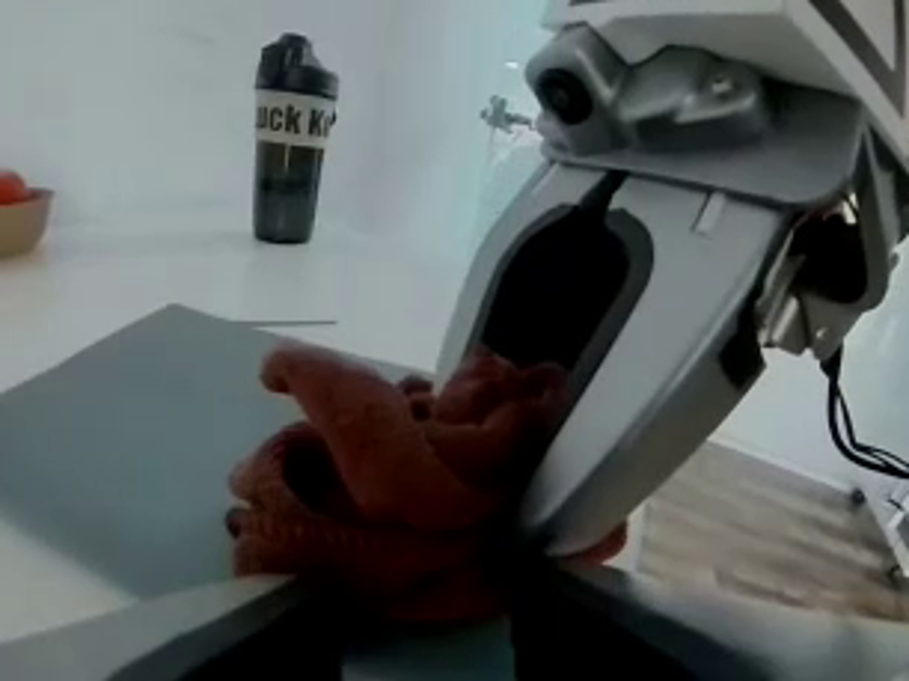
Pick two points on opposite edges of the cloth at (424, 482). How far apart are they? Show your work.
Physical size ≈ 6.8 cm
Endpoints: (264, 440), (517, 507)
Size in the image = sqrt((517 - 264)^2 + (507 - 440)^2) = 262 px
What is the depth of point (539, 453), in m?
0.117
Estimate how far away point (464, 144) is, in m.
1.207
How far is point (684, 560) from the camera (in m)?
1.306
